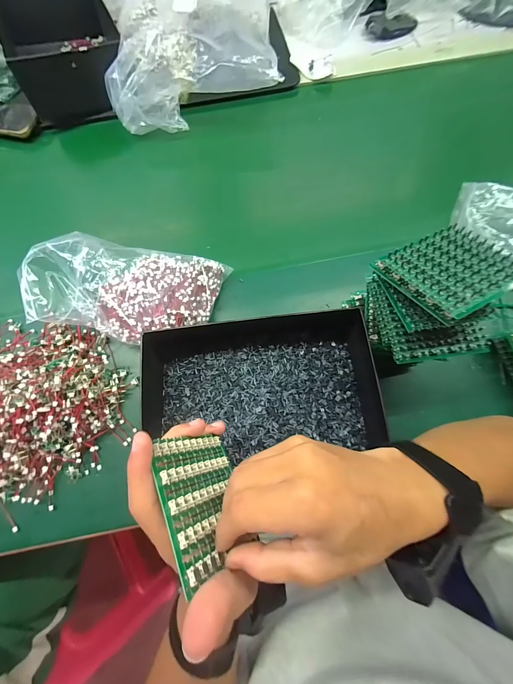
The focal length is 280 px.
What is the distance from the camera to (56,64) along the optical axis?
1.484 feet

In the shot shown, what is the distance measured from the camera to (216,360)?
330 millimetres

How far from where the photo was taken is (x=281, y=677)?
270 mm

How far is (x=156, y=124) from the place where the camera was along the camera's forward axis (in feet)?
1.626

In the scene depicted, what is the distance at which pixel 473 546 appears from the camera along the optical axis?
28.8 cm

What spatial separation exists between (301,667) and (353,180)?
945 mm

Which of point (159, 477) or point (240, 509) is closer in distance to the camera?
point (240, 509)

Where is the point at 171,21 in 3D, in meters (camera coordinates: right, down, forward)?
(-0.160, -0.608, 0.533)

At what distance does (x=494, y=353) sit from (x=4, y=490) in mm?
638

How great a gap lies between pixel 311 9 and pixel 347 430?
0.822m

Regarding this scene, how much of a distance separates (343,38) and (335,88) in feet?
0.334

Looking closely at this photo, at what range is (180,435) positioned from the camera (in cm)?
21.4

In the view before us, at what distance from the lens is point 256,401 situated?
0.977ft

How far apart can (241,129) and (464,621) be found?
3.444 ft

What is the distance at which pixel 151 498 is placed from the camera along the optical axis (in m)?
0.170

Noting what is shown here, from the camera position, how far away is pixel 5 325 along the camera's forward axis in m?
0.390

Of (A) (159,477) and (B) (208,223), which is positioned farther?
(B) (208,223)

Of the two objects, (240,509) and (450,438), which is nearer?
(240,509)

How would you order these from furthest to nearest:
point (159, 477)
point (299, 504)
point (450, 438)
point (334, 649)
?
point (334, 649) → point (450, 438) → point (159, 477) → point (299, 504)

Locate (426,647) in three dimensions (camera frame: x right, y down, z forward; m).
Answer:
(0.158, 0.283, 0.261)

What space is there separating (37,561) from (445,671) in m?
0.600

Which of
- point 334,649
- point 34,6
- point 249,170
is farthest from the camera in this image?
point 249,170

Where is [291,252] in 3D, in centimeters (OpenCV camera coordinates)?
(11.3, -29.3, 91.6)
